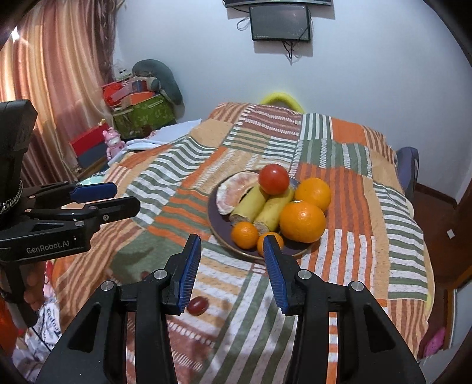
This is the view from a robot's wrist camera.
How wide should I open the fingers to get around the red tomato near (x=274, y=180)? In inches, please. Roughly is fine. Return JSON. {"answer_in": 2}
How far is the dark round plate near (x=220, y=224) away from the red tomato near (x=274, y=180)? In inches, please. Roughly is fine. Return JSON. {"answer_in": 4}
